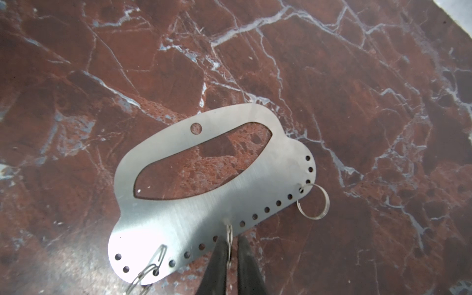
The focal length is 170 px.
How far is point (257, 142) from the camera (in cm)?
12.8
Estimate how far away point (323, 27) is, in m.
0.15
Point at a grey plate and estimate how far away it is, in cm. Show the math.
Pixel: (181, 223)
Opposite edges: (111, 233), (284, 133)
Size in pixels = sqrt((284 - 111)^2 + (233 - 133)^2) = 200 px
Physical size: about 13.4 cm
Distance from the camera = focal length * physical size / size in pixels = 170 * 13.4 / 200 = 11.4 cm
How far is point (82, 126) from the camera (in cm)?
10.8
